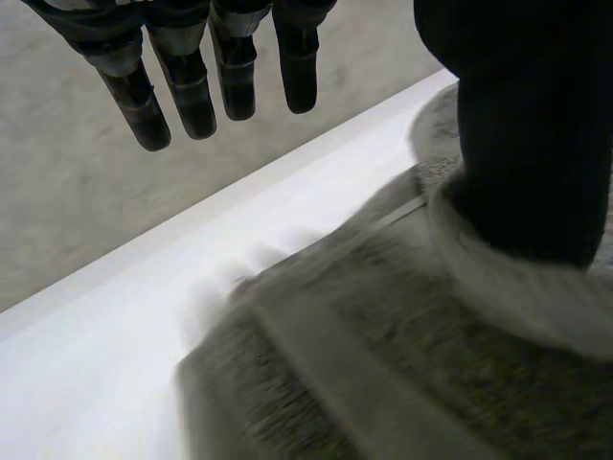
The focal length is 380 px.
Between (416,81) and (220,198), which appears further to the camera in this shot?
(416,81)

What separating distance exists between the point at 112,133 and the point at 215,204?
16.4cm

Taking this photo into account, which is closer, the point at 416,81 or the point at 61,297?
the point at 61,297

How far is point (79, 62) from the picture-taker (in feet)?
1.547

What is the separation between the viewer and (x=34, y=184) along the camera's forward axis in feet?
1.556

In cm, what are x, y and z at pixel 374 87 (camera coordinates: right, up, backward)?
(11.9, 25.6, -65.8)

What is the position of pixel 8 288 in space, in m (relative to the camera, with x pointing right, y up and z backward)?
(-0.387, -0.072, -0.482)

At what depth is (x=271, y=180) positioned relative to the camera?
529 millimetres

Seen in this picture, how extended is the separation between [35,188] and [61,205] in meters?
0.035

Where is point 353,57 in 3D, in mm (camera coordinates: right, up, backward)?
(78, 295, -631)

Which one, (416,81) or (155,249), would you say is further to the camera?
(416,81)

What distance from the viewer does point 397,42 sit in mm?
662

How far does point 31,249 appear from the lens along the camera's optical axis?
48.5 centimetres

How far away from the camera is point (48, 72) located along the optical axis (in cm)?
46.0

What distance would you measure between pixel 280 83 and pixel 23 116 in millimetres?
344

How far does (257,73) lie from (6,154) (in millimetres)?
346

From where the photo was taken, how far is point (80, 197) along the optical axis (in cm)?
49.8

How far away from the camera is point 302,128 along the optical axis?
0.614 metres

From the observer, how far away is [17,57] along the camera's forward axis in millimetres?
445

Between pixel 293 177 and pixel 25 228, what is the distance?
35.2 centimetres

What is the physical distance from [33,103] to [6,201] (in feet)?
0.417
